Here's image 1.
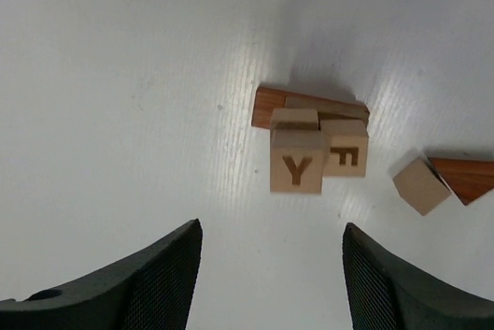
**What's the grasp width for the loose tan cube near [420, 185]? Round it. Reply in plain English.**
A gripper closing on the loose tan cube near [420, 185] needs an opening of about 0.03 meters.

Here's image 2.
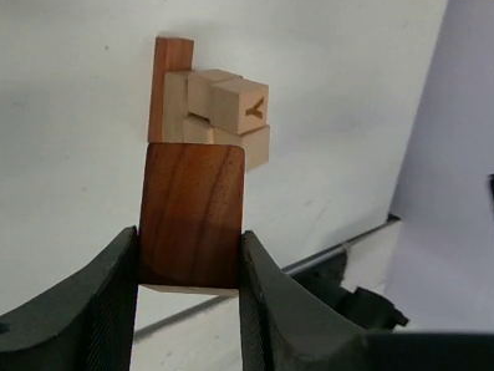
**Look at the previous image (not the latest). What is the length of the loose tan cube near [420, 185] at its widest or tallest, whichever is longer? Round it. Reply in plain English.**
A ruler laid along the loose tan cube near [420, 185] would read about 0.04 meters.

